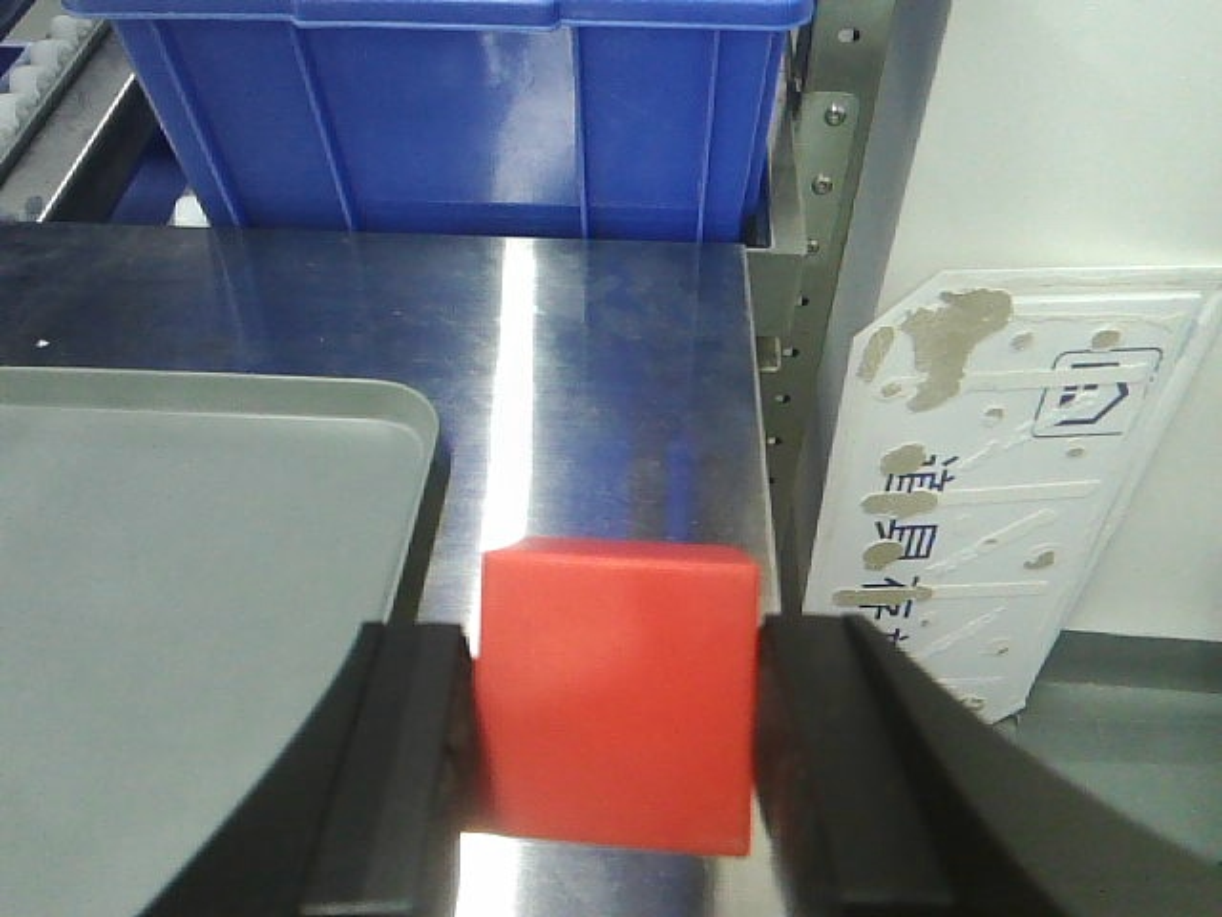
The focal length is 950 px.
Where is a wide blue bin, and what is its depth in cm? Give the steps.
Position in the image: (600, 119)
Endpoints: (161, 120), (768, 120)
Apparent size = 768 - 161 = 607 px
Actual size ≈ 32.1 cm
Depth = focal length · actual size / apparent size = 950 · 32.1 / 607 = 50.2 cm
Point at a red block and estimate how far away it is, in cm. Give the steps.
Position in the image: (617, 644)
Endpoints: (608, 844), (619, 544)
Apparent size = √((619 - 608)² + (844 - 544)²) = 300 px
Actual size ≈ 3.4 cm
Depth = focal length · actual size / apparent size = 950 · 3.4 / 300 = 10.8 cm
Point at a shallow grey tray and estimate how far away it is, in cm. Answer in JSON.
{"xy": [205, 530], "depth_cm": 37.2}
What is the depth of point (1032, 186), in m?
0.753
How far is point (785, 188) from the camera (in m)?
0.593
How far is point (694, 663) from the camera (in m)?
0.108
